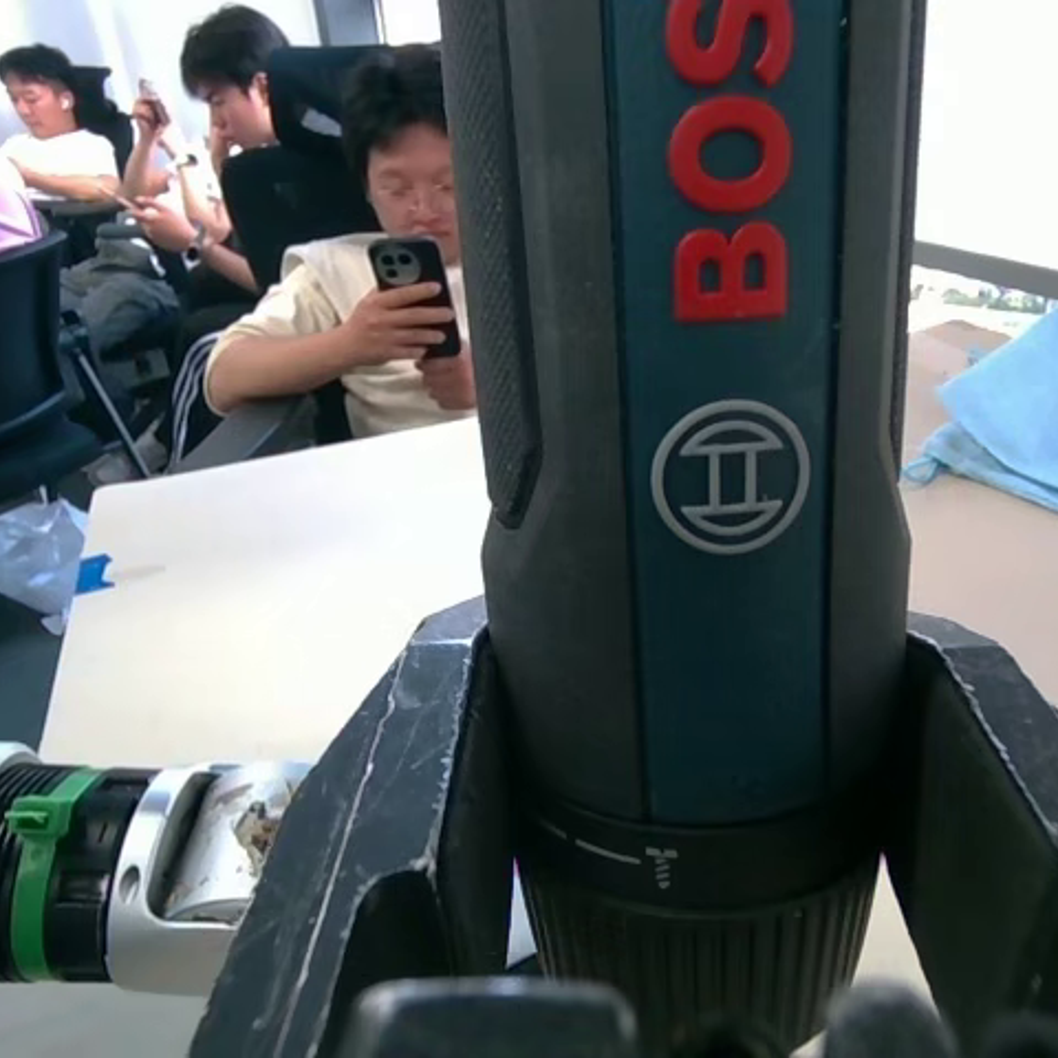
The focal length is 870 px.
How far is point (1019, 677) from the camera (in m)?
0.07
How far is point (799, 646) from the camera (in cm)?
6.8
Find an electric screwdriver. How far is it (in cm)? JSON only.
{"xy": [686, 170], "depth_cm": 5.8}
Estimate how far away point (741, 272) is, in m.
0.06
